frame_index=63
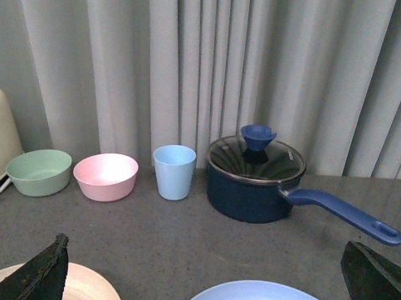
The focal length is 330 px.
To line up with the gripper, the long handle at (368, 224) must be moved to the left in this image.
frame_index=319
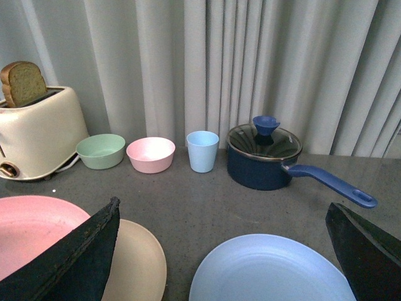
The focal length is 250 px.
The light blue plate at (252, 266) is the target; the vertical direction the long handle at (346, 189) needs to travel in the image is down.
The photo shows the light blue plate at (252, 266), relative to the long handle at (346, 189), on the left.
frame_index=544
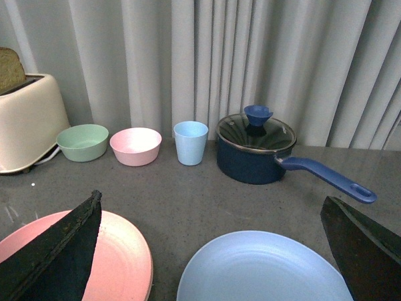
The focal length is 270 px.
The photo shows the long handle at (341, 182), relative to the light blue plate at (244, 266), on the right.
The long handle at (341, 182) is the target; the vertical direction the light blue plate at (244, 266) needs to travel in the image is up.
